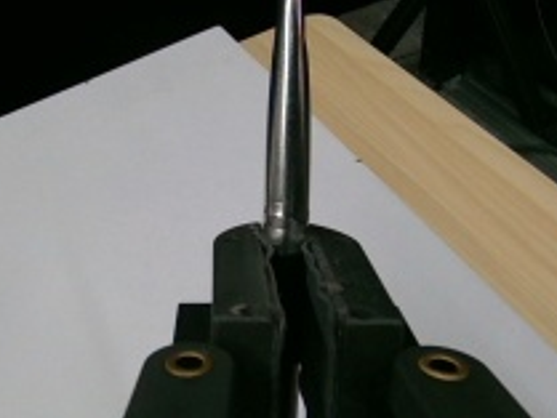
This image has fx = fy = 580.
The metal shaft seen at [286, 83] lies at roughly 4.4 inches from the camera.
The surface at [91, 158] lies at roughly 15.7 inches from the camera.
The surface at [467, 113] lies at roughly 55.6 inches from the camera.
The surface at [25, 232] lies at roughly 14.1 inches from the camera.
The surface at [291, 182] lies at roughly 4.4 inches from the camera.
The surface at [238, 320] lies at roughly 3.0 inches from the camera.
